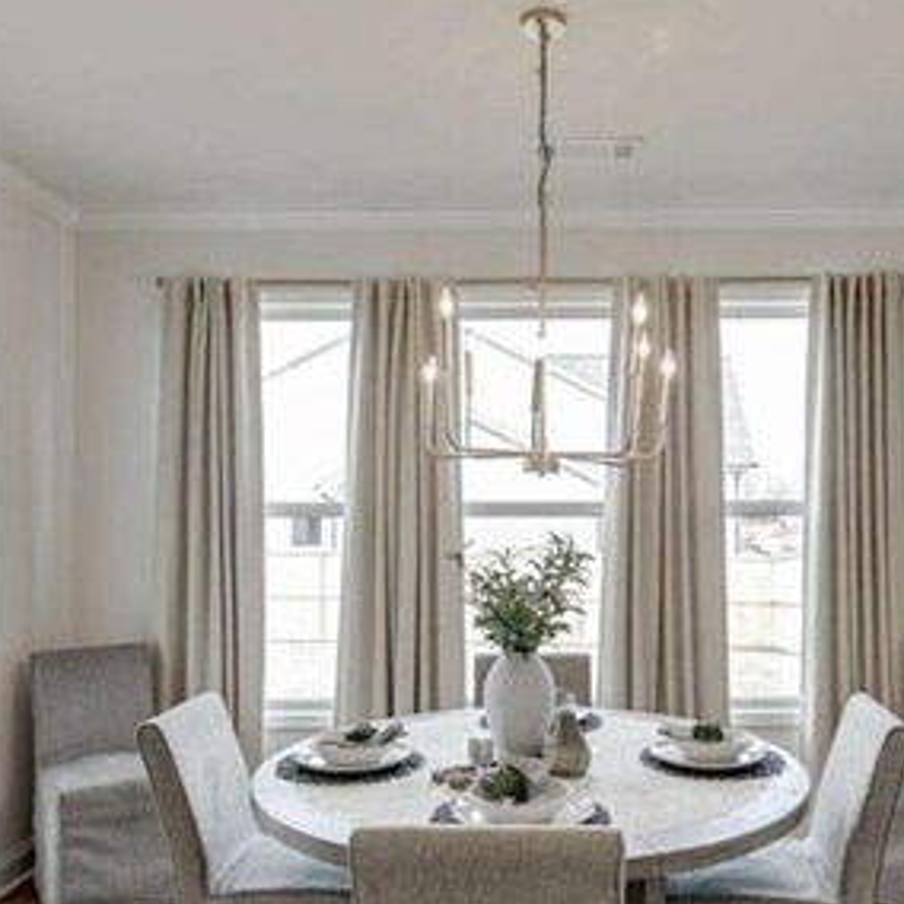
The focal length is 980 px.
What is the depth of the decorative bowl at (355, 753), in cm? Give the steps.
Endpoints: (311, 748), (399, 752)
Physical span ≈ 24.0 cm
Apparent span = √((399 - 311)² + (752 - 748)²) = 88 px
Distance = focal length × physical span / apparent span = 980 × 24.0 / 88 = 267.3 cm
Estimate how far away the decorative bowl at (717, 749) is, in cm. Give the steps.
Endpoints: (670, 745), (755, 741)
Physical span ≈ 23.5 cm
Apparent span = √((755 - 670)² + (745 - 741)²) = 85 px
Distance = focal length × physical span / apparent span = 980 × 23.5 / 85 = 270.9 cm
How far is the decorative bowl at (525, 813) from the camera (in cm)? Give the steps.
Endpoints: (471, 812), (572, 798)
Physical span ≈ 23.1 cm
Apparent span = √((572 - 471)² + (812 - 798)²) = 102 px
Distance = focal length × physical span / apparent span = 980 × 23.1 / 102 = 221.9 cm
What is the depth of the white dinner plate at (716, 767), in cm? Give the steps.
Endpoints: (646, 753), (769, 752)
Physical span ≈ 33.5 cm
Apparent span = √((769 - 646)² + (753 - 752)²) = 123 px
Distance = focal length × physical span / apparent span = 980 × 33.5 / 123 = 266.9 cm
